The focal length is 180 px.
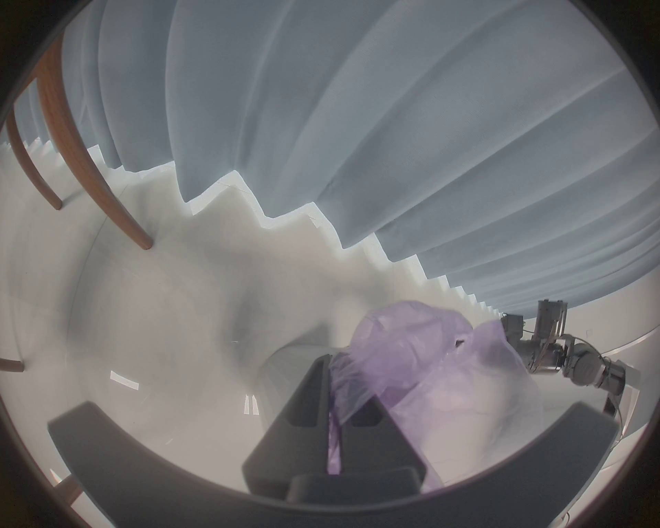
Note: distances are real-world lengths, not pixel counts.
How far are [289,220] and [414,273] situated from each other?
468 millimetres

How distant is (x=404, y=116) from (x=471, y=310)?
40.06 inches

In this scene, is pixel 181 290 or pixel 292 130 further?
pixel 181 290

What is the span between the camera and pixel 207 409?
22.8cm

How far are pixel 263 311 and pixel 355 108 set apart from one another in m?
0.372

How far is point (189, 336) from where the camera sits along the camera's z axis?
0.258 metres

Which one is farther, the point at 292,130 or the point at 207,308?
the point at 207,308

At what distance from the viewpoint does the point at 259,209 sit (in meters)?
0.396

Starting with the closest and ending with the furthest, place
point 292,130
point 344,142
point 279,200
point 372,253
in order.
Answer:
point 292,130, point 344,142, point 279,200, point 372,253

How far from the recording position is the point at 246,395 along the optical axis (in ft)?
0.901

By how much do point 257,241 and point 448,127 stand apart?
399 millimetres

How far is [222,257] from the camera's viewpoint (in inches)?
12.89

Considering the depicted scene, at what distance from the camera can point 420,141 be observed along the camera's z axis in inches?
8.20

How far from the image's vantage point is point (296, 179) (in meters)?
0.286

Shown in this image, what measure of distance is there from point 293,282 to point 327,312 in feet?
0.355

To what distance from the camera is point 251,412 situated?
265 millimetres

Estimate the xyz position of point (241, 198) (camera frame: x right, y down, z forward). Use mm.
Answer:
(-208, -155, 381)

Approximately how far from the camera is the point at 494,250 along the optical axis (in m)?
0.389

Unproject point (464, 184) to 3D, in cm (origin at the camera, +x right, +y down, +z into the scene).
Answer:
(26.7, -15.8, 28.3)

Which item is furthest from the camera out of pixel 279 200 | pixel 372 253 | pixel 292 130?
pixel 372 253

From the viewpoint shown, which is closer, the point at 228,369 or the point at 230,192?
the point at 228,369

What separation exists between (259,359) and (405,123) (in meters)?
0.476

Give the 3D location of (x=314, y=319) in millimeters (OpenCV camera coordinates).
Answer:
(-33, 124, 391)
